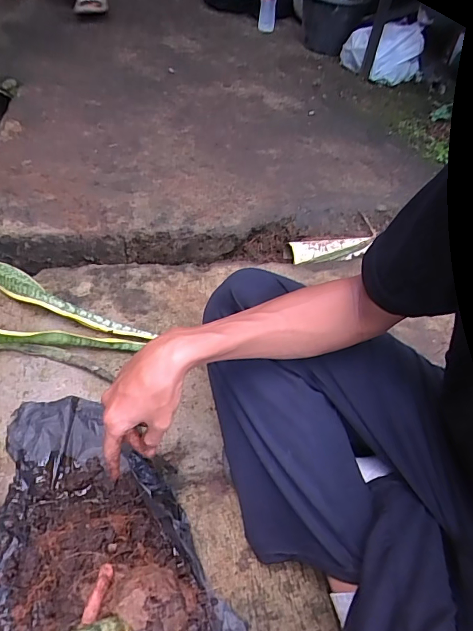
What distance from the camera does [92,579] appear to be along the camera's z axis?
1.530ft

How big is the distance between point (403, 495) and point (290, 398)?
17.2cm

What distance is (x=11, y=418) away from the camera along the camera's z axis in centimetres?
63.5

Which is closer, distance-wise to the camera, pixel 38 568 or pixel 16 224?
pixel 38 568

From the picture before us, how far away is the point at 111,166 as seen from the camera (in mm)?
1129

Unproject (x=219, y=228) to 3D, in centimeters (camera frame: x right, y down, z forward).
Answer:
(-3.9, -20.1, 99.2)

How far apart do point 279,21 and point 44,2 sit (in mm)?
1010

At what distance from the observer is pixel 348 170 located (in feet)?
3.844

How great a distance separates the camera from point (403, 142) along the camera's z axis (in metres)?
1.294

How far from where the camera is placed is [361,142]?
4.198 feet

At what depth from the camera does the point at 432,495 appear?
19.49 inches

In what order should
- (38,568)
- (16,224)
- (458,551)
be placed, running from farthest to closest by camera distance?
1. (16,224)
2. (38,568)
3. (458,551)

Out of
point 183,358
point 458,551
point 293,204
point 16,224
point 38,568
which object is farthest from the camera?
point 293,204

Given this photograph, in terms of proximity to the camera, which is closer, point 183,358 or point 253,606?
point 183,358

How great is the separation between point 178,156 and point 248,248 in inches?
13.47

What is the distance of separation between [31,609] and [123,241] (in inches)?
27.45

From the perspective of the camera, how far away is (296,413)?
496mm

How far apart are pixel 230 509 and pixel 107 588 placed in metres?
0.280

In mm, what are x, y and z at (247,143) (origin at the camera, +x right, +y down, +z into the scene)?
(32, -490, 1218)

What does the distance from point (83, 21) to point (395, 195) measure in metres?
1.462

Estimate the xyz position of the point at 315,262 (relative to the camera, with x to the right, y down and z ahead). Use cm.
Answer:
(17.8, -12.0, 96.9)

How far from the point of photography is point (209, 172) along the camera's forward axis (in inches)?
44.33
